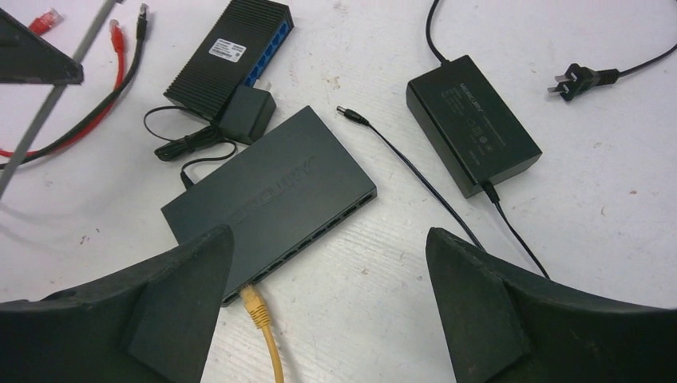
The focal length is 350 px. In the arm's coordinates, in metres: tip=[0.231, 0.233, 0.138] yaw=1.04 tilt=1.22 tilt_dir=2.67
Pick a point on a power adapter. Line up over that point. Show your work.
Power adapter: at (485, 147)
Where the gripper would land: (358, 271)
Gap right in the picture ≈ 0.102 m
Gap up in the picture ≈ 0.085 m
Picture right, in the arm's axes = (cos(yaw), sin(yaw)) = (cos(1.04), sin(1.04)) = (0.506, 0.862)
Picture up, in the arm's axes = (-sin(yaw), cos(yaw)) = (-0.862, 0.506)
Move = gap right × picture right + gap up × picture up = 0.102 × (0.506, 0.862) + 0.085 × (-0.862, 0.506) = (-0.022, 0.131) m
Goal = tip + move = (0.231, 0.233) + (-0.022, 0.131) = (0.209, 0.364) m
Distance to move = √((-0.022)² + 0.131²) = 0.133 m
Lined up before the move (within 0.02 m)? 0.133 ≥ 0.02, so no
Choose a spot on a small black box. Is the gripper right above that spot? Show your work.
Small black box: at (292, 185)
Where the gripper would land: (358, 271)
Gap right in the picture ≈ -0.050 m
Gap up in the picture ≈ 0.067 m
Picture right, in the arm's axes = (cos(yaw), sin(yaw)) = (cos(1.04), sin(1.04)) = (0.506, 0.862)
Picture up, in the arm's axes = (-sin(yaw), cos(yaw)) = (-0.862, 0.506)
Move = gap right × picture right + gap up × picture up = -0.050 × (0.506, 0.862) + 0.067 × (-0.862, 0.506) = (-0.083, -0.009) m
Goal = tip + move = (0.231, 0.233) + (-0.083, -0.009) = (0.148, 0.224) m
Distance to move = √((-0.083)² + (-0.009)²) = 0.083 m
Lined up (within 0.02 m)? 0.083 ≥ 0.02, so no
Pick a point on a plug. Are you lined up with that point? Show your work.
Plug: at (579, 79)
Where the gripper would land: (358, 271)
Gap right in the picture ≈ 0.189 m
Gap up in the picture ≈ 0.149 m
Picture right, in the arm's axes = (cos(yaw), sin(yaw)) = (cos(1.04), sin(1.04)) = (0.506, 0.862)
Picture up, in the arm's axes = (-sin(yaw), cos(yaw)) = (-0.862, 0.506)
Move = gap right × picture right + gap up × picture up = 0.189 × (0.506, 0.862) + 0.149 × (-0.862, 0.506) = (-0.033, 0.238) m
Goal = tip + move = (0.231, 0.233) + (-0.033, 0.238) = (0.198, 0.471) m
Distance to move = √((-0.033)² + 0.238²) = 0.240 m
Lined up (within 0.02 m)? 0.240 ≥ 0.02, so no
